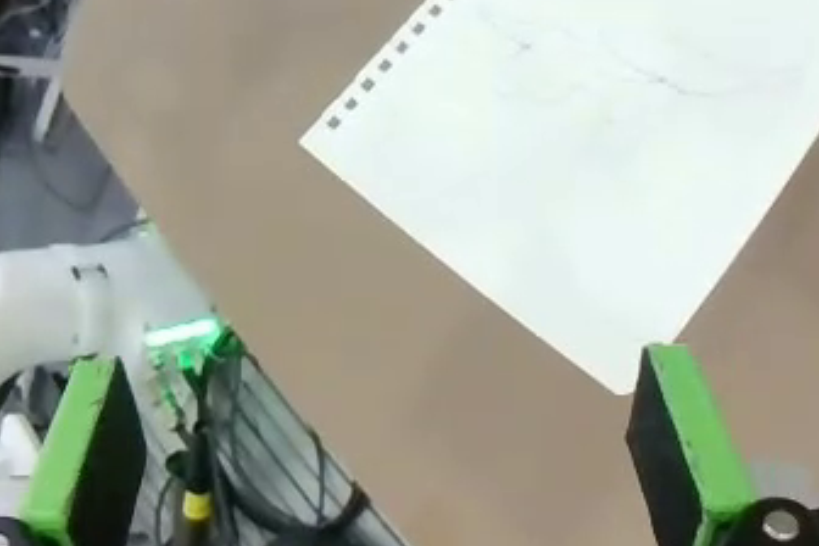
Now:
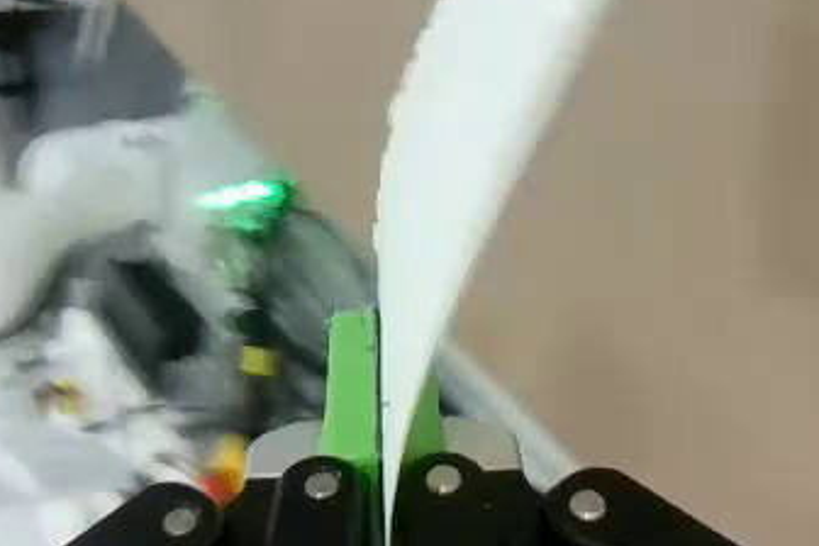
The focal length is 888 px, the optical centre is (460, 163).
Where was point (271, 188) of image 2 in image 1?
[215, 331]
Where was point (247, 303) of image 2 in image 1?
[189, 444]
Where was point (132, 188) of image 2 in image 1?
[74, 318]
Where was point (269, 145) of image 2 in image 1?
[215, 297]
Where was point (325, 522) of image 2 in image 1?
on the gripper
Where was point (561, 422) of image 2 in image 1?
out of view
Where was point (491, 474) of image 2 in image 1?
on the gripper
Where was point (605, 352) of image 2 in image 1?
out of view
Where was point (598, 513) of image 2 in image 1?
on the gripper
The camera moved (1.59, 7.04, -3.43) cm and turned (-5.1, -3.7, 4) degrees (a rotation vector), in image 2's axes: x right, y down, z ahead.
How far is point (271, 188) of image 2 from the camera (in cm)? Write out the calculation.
In image 1: (215, 331)
Lens distortion: too large to triangulate
Depth ≈ 92.1 cm
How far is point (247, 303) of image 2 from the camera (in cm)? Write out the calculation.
In image 1: (189, 444)
Lens distortion: too large to triangulate
Depth ≈ 91.0 cm
